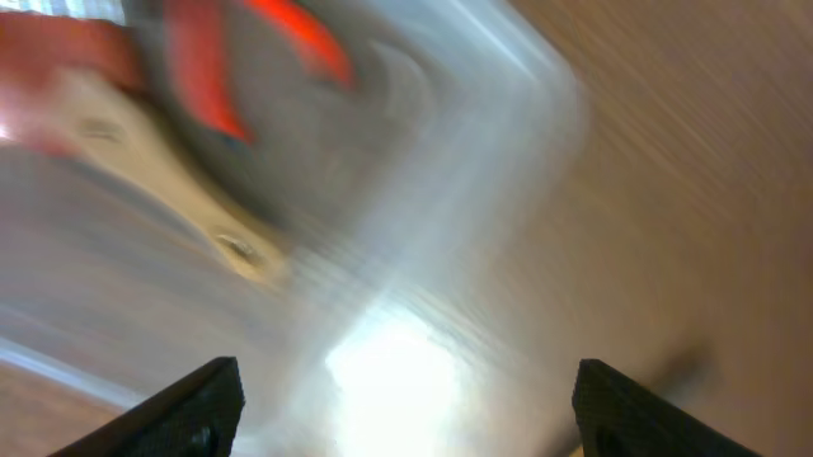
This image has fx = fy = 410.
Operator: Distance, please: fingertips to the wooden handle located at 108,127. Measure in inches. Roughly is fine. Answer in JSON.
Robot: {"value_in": 7}
